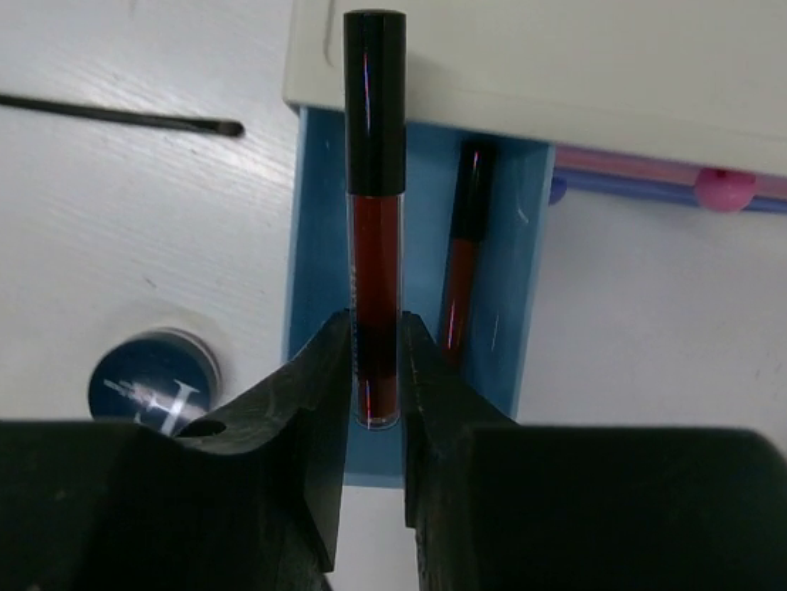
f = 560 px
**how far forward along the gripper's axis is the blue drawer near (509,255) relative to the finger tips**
Approx. 3.8 centimeters.

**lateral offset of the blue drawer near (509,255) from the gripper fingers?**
Roughly 4.3 centimeters right for the blue drawer near (509,255).

